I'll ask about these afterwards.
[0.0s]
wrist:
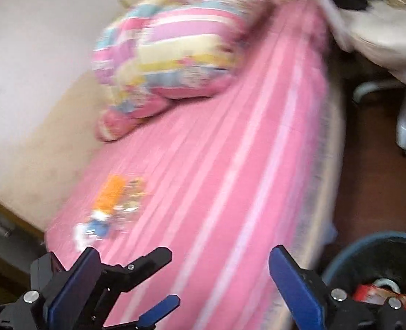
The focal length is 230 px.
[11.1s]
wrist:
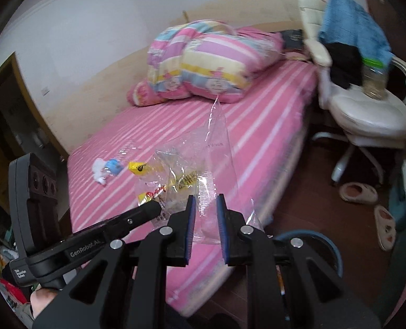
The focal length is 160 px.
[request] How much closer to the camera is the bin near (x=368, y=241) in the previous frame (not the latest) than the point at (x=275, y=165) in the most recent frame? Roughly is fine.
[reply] 16 cm
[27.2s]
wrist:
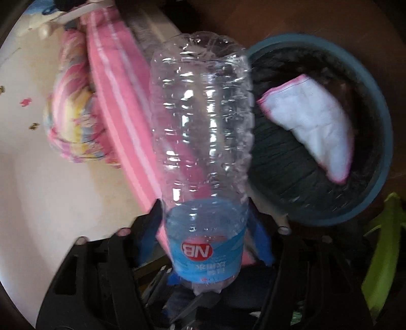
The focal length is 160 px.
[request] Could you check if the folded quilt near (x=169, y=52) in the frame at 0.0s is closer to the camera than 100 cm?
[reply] yes
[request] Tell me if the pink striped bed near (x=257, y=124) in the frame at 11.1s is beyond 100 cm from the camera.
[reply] no
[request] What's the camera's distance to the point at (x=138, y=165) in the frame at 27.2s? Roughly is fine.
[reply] ~35 cm
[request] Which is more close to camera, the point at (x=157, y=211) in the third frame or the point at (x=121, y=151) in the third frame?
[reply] the point at (x=157, y=211) in the third frame
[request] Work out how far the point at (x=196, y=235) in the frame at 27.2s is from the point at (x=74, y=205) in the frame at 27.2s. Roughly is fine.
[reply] ~237 cm
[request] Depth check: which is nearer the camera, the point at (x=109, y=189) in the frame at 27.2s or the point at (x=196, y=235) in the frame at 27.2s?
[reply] the point at (x=196, y=235) in the frame at 27.2s
